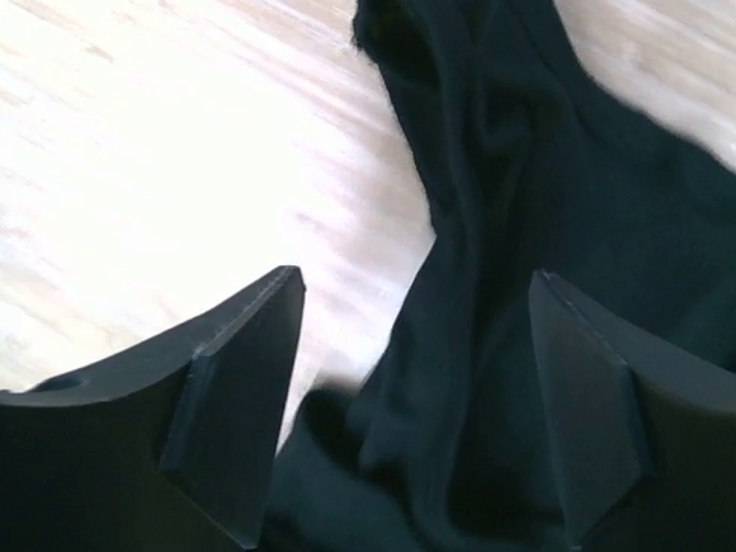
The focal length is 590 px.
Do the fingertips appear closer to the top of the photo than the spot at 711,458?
Yes
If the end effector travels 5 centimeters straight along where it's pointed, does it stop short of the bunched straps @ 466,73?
Yes
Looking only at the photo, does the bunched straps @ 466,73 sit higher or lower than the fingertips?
Higher
